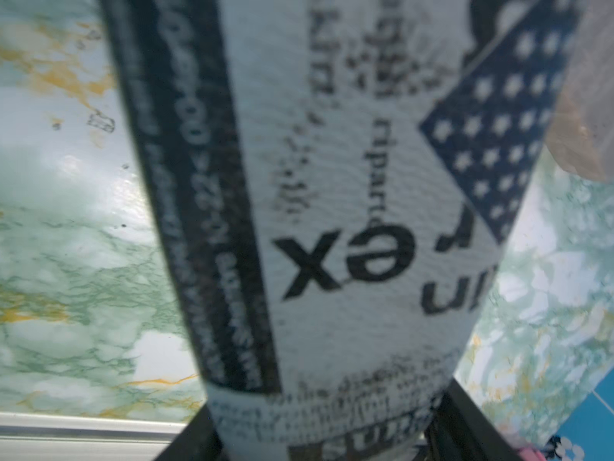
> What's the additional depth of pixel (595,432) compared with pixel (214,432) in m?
0.372
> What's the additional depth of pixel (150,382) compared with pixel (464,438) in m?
0.114
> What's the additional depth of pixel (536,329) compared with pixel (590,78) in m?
0.166
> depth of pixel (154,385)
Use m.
0.179
